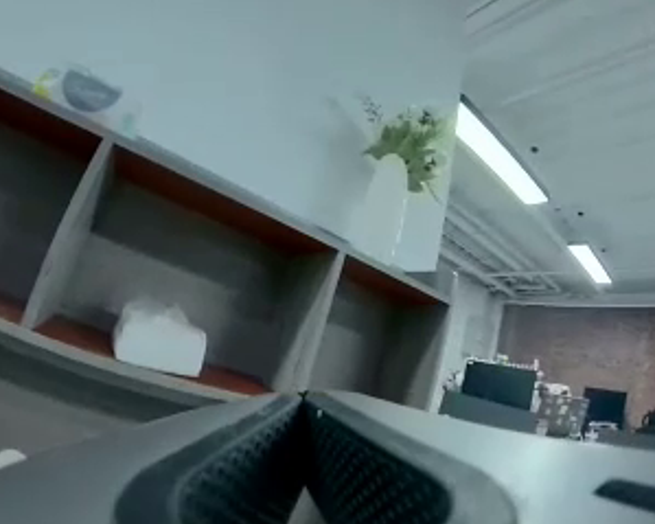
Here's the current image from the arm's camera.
Estimate how far from the lens pixel (568, 93) is. Measure in centimeters. -> about 167.5 centimeters
How far off is pixel (417, 332) from whoever took this picture? Measure in centimeters. -> about 59.4 centimeters
i need the depth for pixel (353, 347)
Measure in centimeters. -> about 60.3 centimeters
Give me the range from the camera to pixel (542, 97). Measure in centimeters. -> about 178.3 centimeters
Distance between pixel (568, 93) and pixel (358, 270) please
Measure in centimeters. -> about 213.5 centimeters
Quick one: pixel (579, 325) or pixel (358, 270), which is farther out from the camera? -> pixel (579, 325)
From this vantage point, how far off is pixel (163, 343)? Measure in centimeters. -> about 30.9 centimeters
